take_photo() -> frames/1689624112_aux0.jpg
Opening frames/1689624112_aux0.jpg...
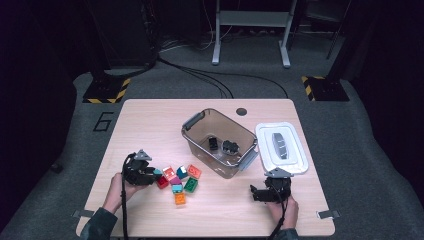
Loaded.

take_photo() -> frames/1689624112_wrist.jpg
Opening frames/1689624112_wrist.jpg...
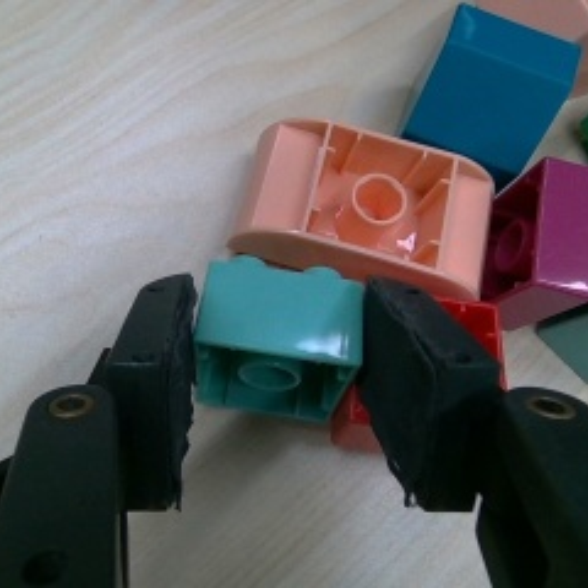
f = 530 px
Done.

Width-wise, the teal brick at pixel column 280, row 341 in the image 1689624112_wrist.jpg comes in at 2.7 cm.
